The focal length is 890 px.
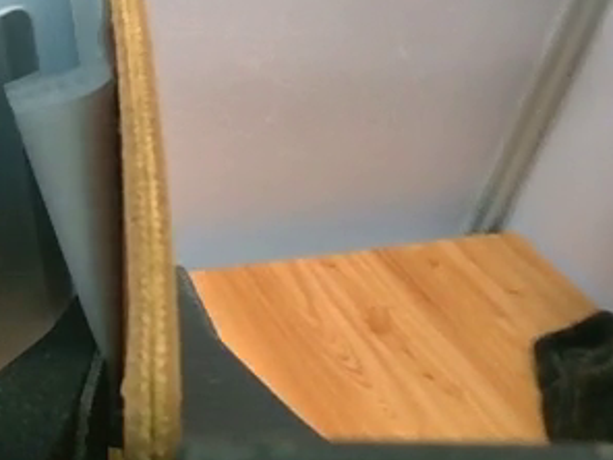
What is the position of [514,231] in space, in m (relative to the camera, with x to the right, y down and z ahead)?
(0.239, -0.001, 1.090)

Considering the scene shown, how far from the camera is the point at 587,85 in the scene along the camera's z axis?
986 mm

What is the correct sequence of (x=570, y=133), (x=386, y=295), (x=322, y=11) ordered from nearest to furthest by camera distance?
(x=322, y=11)
(x=386, y=295)
(x=570, y=133)

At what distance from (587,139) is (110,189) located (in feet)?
3.132

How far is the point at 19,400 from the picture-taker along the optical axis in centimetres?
8.7

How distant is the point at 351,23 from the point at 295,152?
13.9cm

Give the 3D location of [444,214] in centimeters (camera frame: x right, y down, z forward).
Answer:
(15.5, -2.0, 106.5)

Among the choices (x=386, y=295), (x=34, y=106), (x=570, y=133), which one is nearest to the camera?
(x=34, y=106)

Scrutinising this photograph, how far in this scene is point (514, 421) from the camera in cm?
82.0

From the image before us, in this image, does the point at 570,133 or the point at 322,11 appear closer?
the point at 322,11

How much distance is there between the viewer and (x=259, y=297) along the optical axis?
85.5cm

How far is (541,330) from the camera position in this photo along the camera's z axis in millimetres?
939

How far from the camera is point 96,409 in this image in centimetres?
9.0

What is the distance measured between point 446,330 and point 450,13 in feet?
1.005

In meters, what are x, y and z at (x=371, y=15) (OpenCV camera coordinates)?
(0.058, -0.198, 0.826)

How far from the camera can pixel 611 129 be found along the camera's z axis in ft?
3.181

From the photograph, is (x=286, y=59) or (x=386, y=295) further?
(x=386, y=295)

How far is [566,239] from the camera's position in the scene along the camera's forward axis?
3.382ft

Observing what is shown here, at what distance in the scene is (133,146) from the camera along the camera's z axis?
95 millimetres

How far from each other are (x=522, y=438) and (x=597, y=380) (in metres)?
0.090

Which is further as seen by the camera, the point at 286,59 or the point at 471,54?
the point at 471,54

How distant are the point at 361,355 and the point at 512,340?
17.1 cm

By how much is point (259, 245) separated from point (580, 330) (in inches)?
12.32
